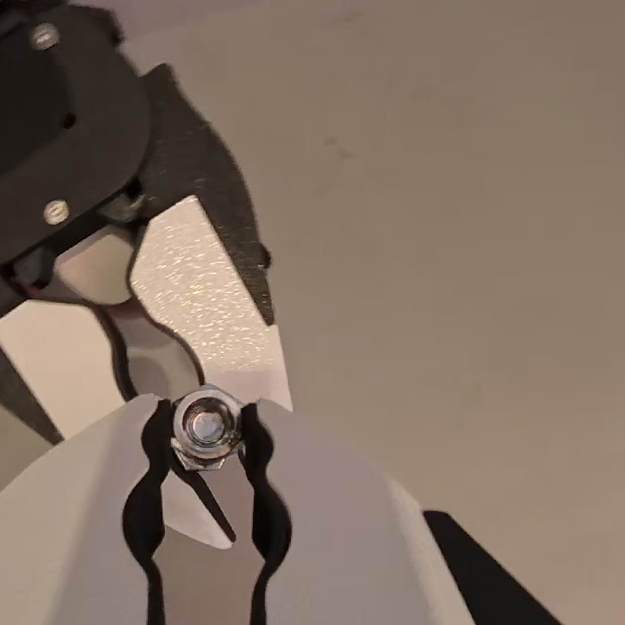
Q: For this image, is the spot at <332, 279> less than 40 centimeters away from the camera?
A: yes
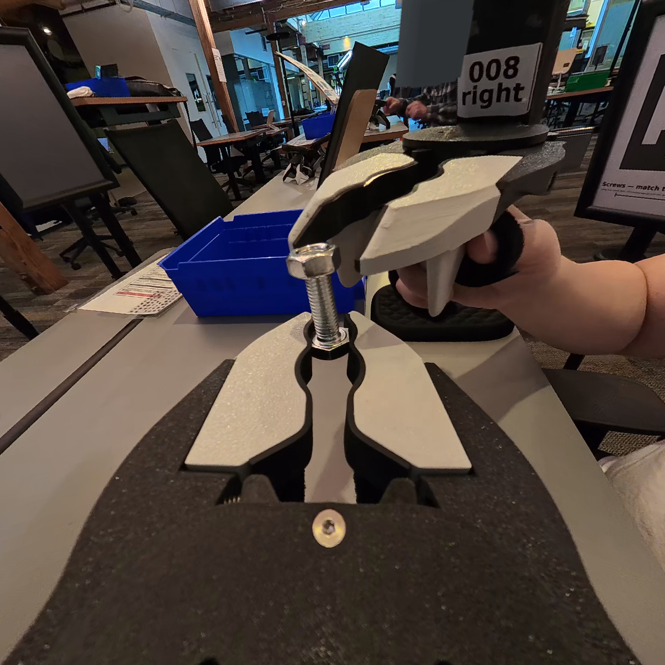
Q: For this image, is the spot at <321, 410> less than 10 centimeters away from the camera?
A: no
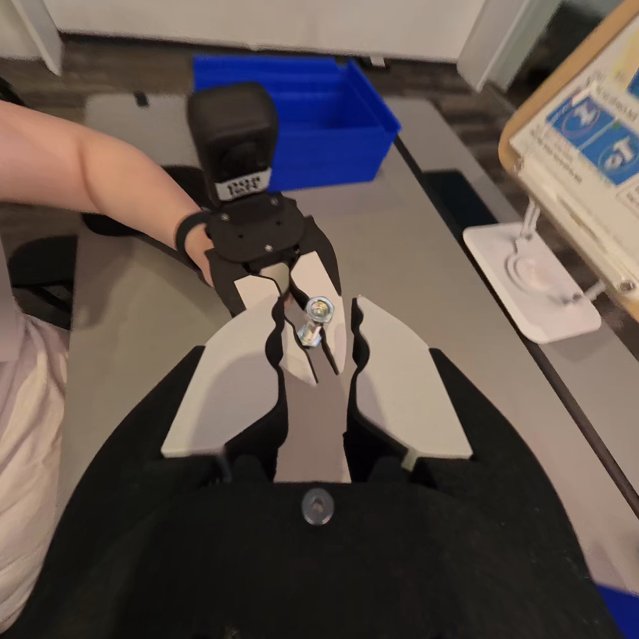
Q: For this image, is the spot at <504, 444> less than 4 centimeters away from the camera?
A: no
